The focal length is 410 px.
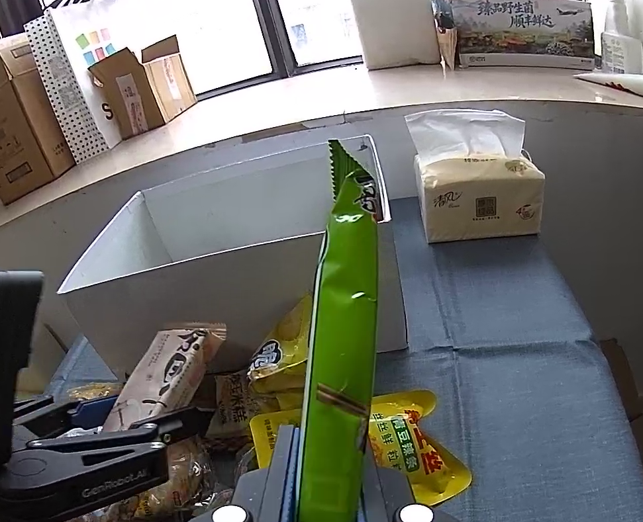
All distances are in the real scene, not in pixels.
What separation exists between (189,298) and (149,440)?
0.136 metres

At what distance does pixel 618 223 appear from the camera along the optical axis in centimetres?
52.0

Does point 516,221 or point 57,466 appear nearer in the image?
point 57,466

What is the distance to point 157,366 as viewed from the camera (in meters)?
0.244

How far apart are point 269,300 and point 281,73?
87.5 centimetres

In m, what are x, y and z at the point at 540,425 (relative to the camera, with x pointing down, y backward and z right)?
(0.109, -0.237, 0.154)

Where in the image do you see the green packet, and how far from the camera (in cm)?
(336, 378), 8.4 cm

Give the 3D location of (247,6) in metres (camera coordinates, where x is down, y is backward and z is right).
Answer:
(-0.686, -0.915, -0.188)

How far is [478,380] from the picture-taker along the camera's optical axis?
283mm

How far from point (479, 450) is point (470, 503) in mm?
39

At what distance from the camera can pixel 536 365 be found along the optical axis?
0.918 ft

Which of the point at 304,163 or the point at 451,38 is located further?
the point at 451,38

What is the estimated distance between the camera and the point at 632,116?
1.407 feet

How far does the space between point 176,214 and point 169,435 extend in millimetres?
336

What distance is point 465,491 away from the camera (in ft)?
0.698

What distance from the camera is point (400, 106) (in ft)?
1.620

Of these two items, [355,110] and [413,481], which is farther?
[355,110]

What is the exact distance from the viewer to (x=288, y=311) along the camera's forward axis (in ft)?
0.963
